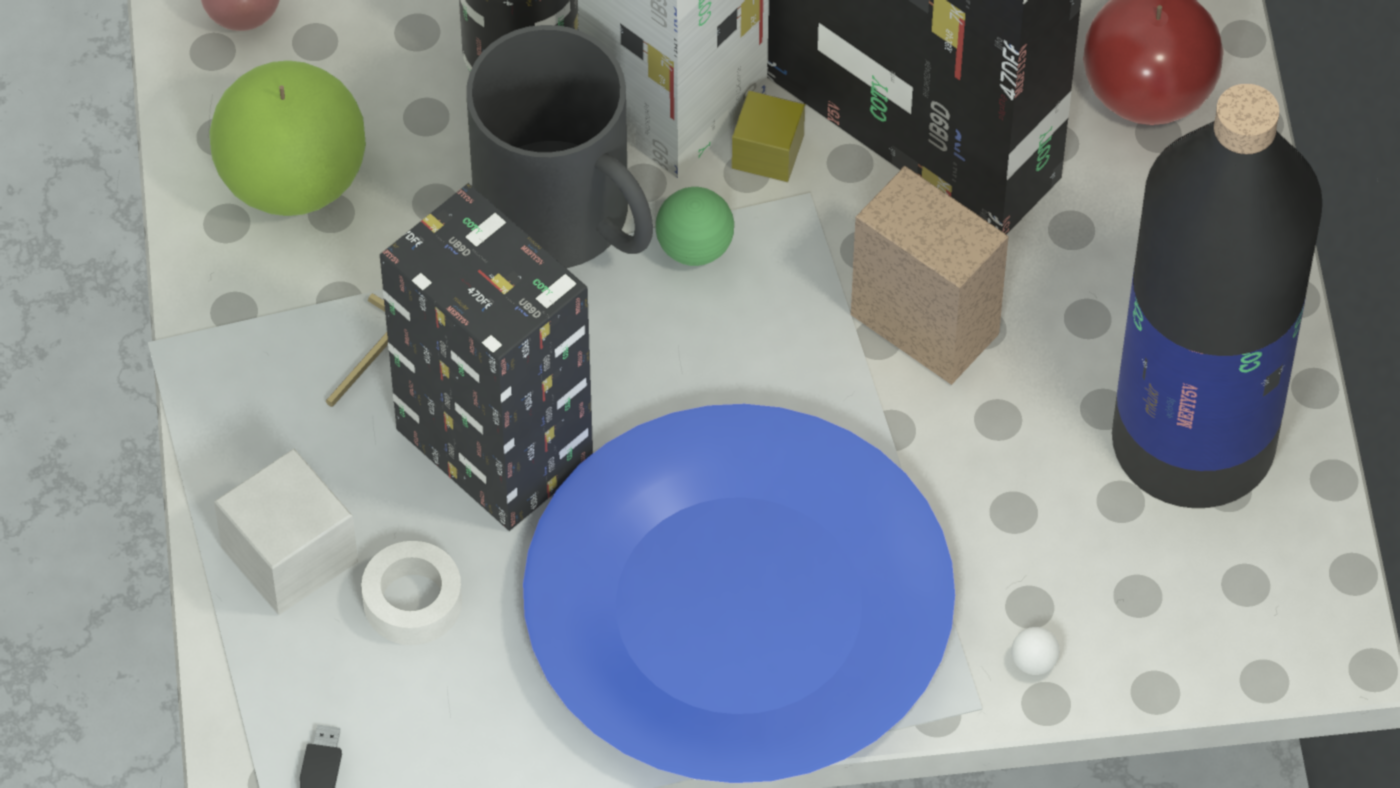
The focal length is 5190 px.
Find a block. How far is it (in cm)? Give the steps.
Location: (286, 531)
Edges: (250, 477), (323, 584)
Apparent span = sqrt((323 - 250)**2 + (584 - 477)**2) = 130 px
True span ~ 6.9 cm
Depth = focal length * true span / apparent span = 5190 * 6.9 / 130 = 275.5 cm
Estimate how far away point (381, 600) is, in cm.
268.5
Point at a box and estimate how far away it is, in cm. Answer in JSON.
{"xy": [488, 355], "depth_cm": 258.4}
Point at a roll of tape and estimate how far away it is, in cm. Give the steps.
Location: (412, 564)
Edges: (412, 541), (412, 644)
Apparent span = 644 - 541 = 103 px
True span ~ 5.5 cm
Depth = focal length * true span / apparent span = 5190 * 5.5 / 103 = 277.1 cm
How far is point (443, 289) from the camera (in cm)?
259.8
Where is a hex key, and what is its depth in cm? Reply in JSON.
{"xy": [363, 362], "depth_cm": 277.5}
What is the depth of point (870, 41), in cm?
276.8
